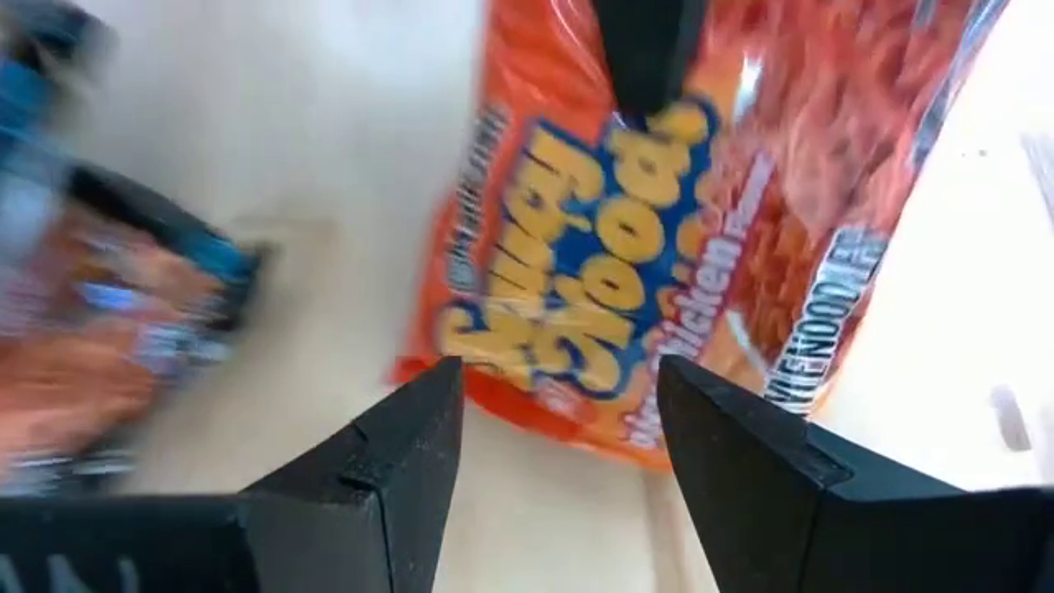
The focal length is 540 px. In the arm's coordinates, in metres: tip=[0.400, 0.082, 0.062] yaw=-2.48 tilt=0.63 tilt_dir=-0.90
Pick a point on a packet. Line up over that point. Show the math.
Packet: at (659, 247)
Going straight down, the gripper lands at: (565, 397)
Error right in the image ≈ 0.020 m
Error up in the image ≈ 0.032 m
Image right, in the arm's axes = (cos(yaw), sin(yaw)) = (cos(-2.48), sin(-2.48)) = (-0.789, -0.614)
Image up, in the arm's axes = (-sin(yaw), cos(yaw)) = (0.614, -0.789)
Move = error right * image right + error up * image up = 0.020 * (-0.789, -0.614) + 0.032 * (0.614, -0.789) = (0.004, -0.038) m
New position = tip + move = (0.400, 0.082) + (0.004, -0.038) = (0.404, 0.044) m
Distance to move = sqrt(0.004^2 + (-0.038)^2) = 0.038 m
Lined up before the move (within 0.02 m)? 0.038 >= 0.02, so no
